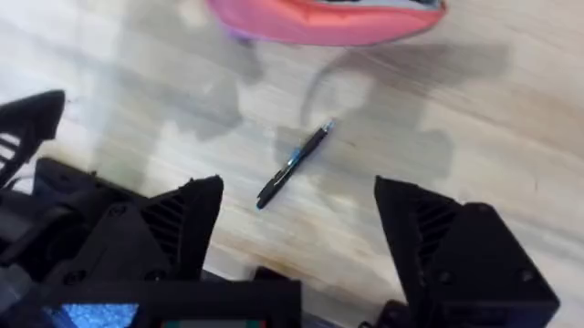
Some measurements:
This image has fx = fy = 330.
Query: How much distance lies between the spot at pixel <505, 151> and the pen at <294, 164>, point to point in cm?
Result: Approximately 22.9 centimeters.
Query: Does the pen at <294, 164> lie beyond 80 centimeters of the camera? Write 1 for yes and 0 for no.
Result: 0
Query: Which is farther out, the spot at pixel <537, 230> or the spot at pixel <32, 143>?
Result: The spot at pixel <537, 230> is farther.
Query: Estimate how far from the lens the spot at pixel <469, 195> is. Give it in cm.
Result: 37.5 centimeters, roughly.
Query: how far away is the spot at pixel <505, 151> from the camera in this shot
Give it in cm.
Result: Its depth is about 35.6 centimeters.
Query: Estimate the true distance between the spot at pixel <401, 89> and the spot at pixel <320, 169>. Give it in cm.
Result: Just about 12.7 centimeters.
Query: Is the gap between the camera and the spot at pixel <444, 49> smaller than 80 centimeters? Write 1 for yes and 0 for no.
Result: 1
